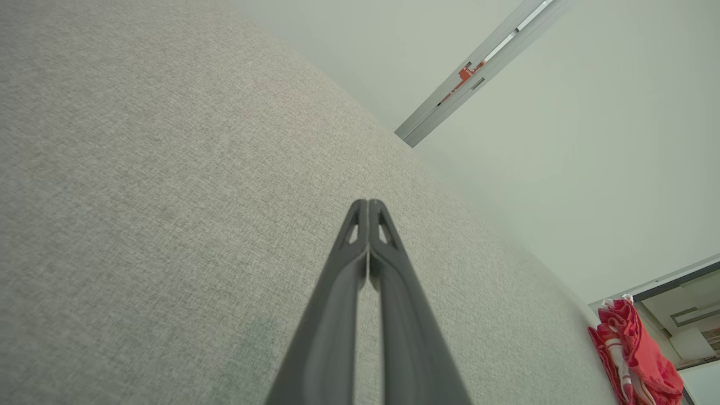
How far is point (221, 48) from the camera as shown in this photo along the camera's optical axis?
0.272 m

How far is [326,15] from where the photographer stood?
625mm

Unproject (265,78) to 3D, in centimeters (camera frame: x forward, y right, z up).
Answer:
(28.6, -9.8, 11.9)

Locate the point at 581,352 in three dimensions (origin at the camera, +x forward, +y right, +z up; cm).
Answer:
(39.0, 33.1, -24.0)

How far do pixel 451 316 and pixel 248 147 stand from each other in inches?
8.95

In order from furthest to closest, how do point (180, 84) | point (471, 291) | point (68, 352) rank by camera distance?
point (471, 291)
point (180, 84)
point (68, 352)

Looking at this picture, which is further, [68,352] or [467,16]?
[467,16]

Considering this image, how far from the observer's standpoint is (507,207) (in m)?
0.828

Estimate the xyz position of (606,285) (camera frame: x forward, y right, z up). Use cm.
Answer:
(93.1, 87.6, -33.3)

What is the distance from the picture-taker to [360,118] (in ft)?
1.228

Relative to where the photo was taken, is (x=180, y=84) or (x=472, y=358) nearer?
(x=180, y=84)

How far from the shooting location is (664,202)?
2.374ft

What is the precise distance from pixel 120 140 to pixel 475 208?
44.8 cm

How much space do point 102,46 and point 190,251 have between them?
6.84 inches

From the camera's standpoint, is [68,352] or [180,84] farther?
[180,84]

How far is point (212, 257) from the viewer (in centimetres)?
15.3

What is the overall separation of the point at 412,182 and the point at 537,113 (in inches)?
20.31

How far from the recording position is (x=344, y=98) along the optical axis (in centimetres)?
38.4

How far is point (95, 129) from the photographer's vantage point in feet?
0.499

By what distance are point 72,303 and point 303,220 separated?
0.127m

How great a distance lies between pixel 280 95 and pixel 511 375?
0.355 meters

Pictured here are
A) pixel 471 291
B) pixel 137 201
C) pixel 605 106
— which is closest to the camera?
pixel 137 201

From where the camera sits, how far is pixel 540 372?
28.3 centimetres
